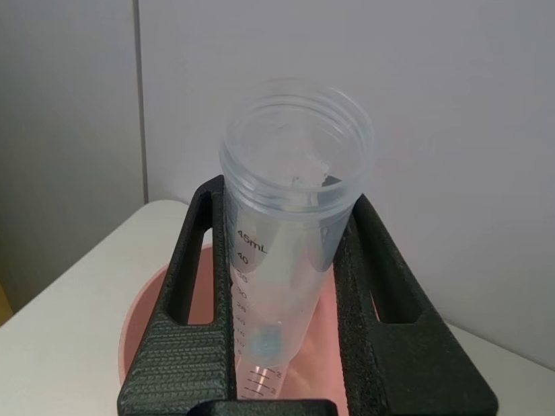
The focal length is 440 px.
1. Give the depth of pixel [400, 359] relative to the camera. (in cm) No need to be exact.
7 cm
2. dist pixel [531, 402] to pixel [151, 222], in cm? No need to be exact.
33 cm
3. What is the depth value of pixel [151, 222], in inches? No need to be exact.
16 in
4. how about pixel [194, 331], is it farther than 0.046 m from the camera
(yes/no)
Yes
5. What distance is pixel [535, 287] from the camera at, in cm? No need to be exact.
31 cm
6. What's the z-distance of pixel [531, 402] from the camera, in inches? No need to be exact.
13 in
